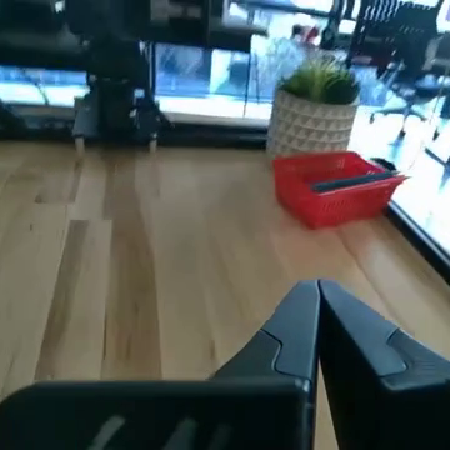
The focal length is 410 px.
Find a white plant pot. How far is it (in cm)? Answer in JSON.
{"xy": [309, 125], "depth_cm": 58.3}
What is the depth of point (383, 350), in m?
0.067
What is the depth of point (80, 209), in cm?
47.3
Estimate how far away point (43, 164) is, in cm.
54.9
